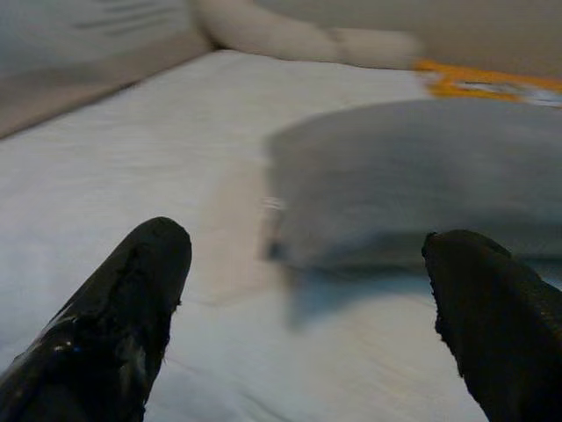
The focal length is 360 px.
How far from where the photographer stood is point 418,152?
0.962ft

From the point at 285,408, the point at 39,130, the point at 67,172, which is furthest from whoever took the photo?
the point at 39,130

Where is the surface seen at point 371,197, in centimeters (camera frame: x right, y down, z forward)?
(7.0, -0.8, 27.3)

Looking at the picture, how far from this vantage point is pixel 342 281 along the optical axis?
349mm

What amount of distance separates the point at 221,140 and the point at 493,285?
22.17 inches

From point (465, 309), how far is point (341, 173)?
20.5cm

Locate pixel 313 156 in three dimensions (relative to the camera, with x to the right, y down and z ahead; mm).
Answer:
(27, -43, 303)

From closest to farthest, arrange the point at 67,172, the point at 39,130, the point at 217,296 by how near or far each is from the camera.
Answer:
the point at 217,296 < the point at 67,172 < the point at 39,130

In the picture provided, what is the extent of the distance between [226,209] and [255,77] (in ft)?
1.921

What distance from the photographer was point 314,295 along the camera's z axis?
33.5 centimetres

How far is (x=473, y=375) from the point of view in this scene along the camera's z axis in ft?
0.255

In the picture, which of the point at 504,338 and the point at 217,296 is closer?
the point at 504,338

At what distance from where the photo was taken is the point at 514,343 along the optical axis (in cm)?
6.6

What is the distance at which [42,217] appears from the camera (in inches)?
15.75

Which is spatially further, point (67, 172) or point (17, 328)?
point (67, 172)

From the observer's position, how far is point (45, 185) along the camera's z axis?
45.0 centimetres

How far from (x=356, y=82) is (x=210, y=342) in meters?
0.832

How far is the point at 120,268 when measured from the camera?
7.1cm

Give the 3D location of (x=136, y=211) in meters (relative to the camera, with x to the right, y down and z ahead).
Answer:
(-0.171, 0.004, 0.422)

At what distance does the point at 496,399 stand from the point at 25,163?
1.918 ft

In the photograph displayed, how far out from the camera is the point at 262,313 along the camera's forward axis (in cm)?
31.8

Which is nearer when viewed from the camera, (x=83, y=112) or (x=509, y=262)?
(x=509, y=262)
